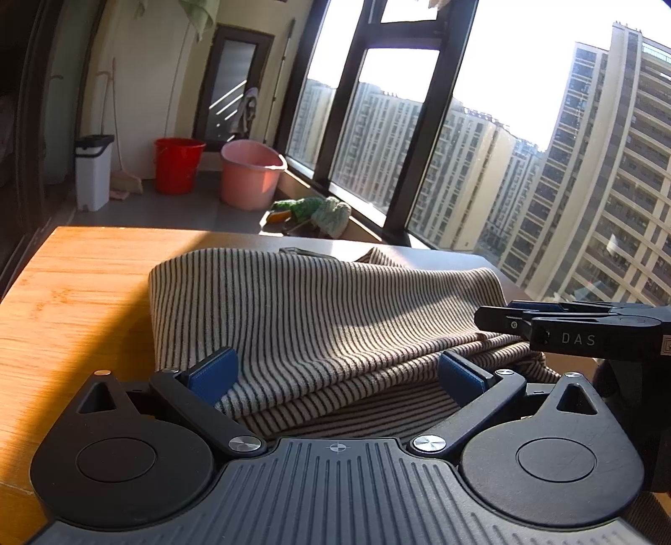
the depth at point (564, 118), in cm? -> 75.0 centimetres
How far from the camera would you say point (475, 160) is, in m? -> 1.083 metres
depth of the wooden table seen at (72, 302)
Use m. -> 0.166 metres
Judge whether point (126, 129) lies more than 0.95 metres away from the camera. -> yes
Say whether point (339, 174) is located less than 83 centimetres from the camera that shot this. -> no
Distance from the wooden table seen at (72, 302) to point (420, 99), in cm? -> 144.6 centimetres
